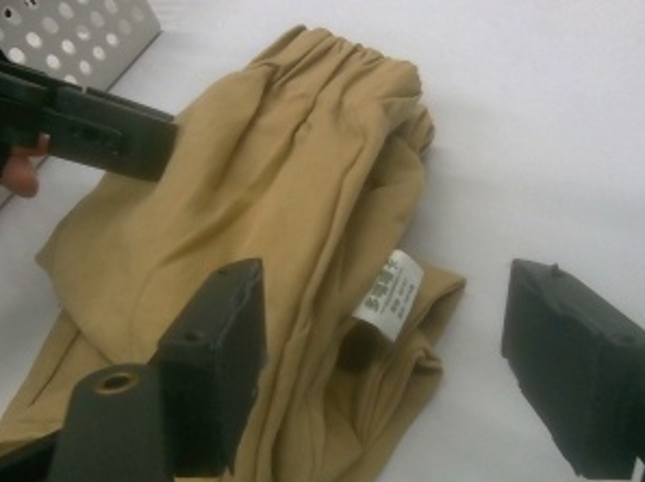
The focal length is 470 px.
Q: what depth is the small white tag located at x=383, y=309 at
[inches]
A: It's roughly 5.8 inches from the lens.
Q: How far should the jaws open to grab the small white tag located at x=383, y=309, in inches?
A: 0.6 inches
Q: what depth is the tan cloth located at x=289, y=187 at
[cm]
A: Around 16.6 centimetres.
